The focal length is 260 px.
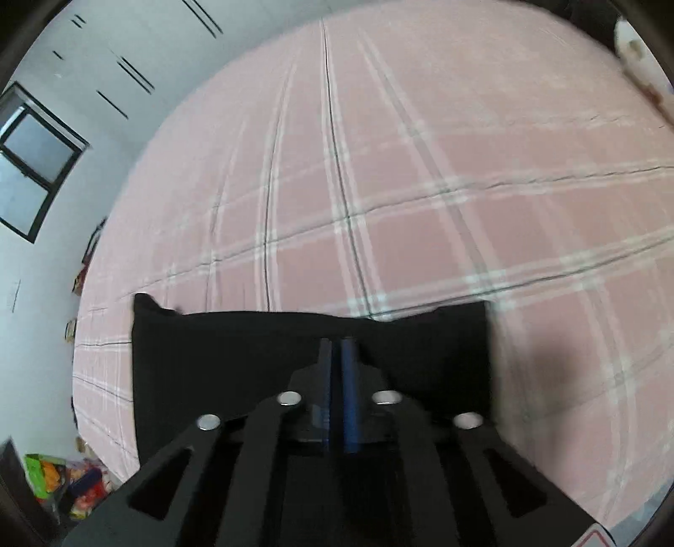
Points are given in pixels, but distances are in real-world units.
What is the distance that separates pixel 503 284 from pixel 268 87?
0.546m

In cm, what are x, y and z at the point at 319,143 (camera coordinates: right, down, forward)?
(-2.1, -15.2, 25.9)

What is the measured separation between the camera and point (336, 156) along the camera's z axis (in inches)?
9.44

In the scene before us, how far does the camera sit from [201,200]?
313 millimetres

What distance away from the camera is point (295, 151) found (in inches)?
10.60

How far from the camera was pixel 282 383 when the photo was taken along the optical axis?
0.164 m

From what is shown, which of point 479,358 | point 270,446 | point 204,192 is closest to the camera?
point 270,446

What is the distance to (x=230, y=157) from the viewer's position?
12.98 inches

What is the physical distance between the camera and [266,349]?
0.177 m

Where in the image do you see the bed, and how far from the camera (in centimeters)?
[421, 168], 19.8 centimeters

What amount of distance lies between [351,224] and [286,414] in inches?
6.11

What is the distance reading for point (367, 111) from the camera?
25.5cm

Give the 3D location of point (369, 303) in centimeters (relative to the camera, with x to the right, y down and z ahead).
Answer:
(2.0, 1.5, 17.4)

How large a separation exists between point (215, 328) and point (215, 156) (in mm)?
304

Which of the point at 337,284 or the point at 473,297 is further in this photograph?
the point at 337,284

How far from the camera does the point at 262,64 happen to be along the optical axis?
0.559 meters

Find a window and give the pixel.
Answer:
(34, 164)

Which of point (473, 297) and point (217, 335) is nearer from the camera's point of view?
point (473, 297)

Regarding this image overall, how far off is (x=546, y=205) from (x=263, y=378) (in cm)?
24.8
